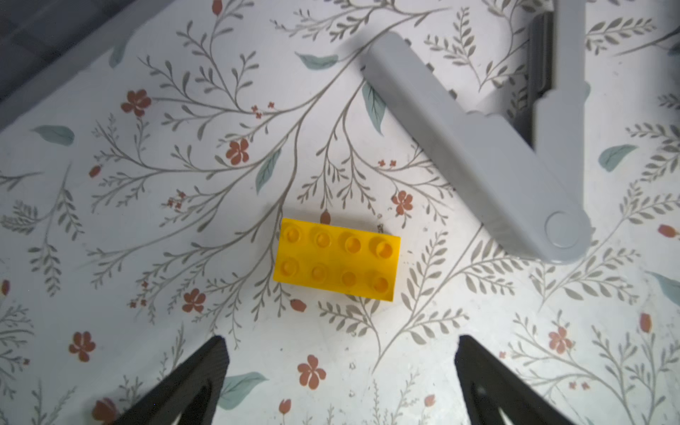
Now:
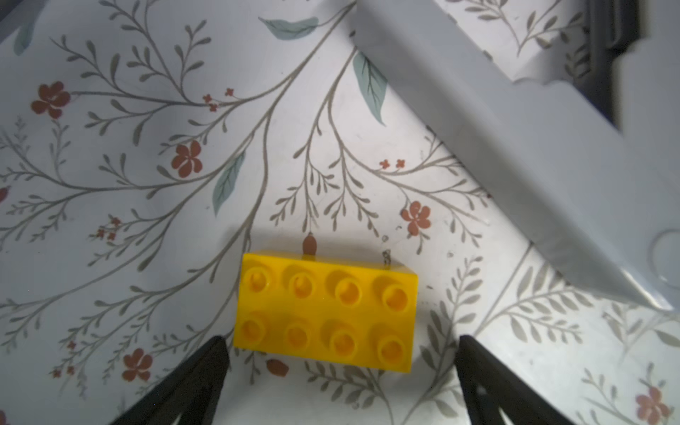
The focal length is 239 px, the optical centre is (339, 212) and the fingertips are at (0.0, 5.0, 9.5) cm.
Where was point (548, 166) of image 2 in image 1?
[486, 169]
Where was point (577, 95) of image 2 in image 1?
[507, 125]
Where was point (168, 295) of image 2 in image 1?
[219, 250]
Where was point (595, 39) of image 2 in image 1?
[530, 84]
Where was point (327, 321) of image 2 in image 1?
[338, 264]
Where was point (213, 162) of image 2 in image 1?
[257, 155]
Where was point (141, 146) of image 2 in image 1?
[203, 140]
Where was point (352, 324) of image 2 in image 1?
[355, 266]
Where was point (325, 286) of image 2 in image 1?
[338, 241]
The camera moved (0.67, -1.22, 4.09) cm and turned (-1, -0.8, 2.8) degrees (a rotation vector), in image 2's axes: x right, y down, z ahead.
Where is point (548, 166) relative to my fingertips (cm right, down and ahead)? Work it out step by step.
In image 1: (486, 169)
Lens distortion: small
Without the rotation = (486, 169) rotated by (1, 0.8, -2.8) degrees = (489, 157)
Parallax in x = 489 - 548 = -59 px
Pixels from centre = 489 - 339 = 150 px
Depth = (focal length × move right - pixels from centre × move ahead) / parallax = (239 × 0.67 - 150 × 4.09) / (-59) = (160.13 - 613.5) / (-59) = -453.37 / (-59) = 7.7 cm
Right of the camera = (x - centre x) × depth / focal length = (548 - 339) × 7.7 / 239 = 6.7 cm
Down from the camera = (y - centre y) × depth / focal length = (166 - 212) × 7.7 / 239 = -1.5 cm
Offset = (right, down, depth) - fingertips = (6.7, -1.5, 7.7) - (0.0, 5.0, 9.5) = (6.7, -6.5, -1.8) cm
Between the fingers? no
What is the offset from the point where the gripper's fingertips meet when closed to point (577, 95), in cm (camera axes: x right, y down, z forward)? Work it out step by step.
In image 1: (507, 125)
Lens distortion: small
Without the rotation = (507, 125) rotated by (1, 0.8, -2.8) degrees = (509, 111)
Parallax in x = 509 - 577 = -68 px
Pixels from centre = 509 - 339 = 170 px
Depth = (focal length × move right - pixels from centre × move ahead) / parallax = (239 × 0.67 - 170 × 4.09) / (-68) = (160.13 - 695.3) / (-68) = -535.17 / (-68) = 7.9 cm
Right of the camera ≈ 7.9 cm
Down from the camera ≈ -3.6 cm
Offset = (right, down, depth) - fingertips = (7.9, -3.6, 7.9) - (0.0, 5.0, 9.5) = (7.9, -8.6, -1.6) cm
Between the fingers? no
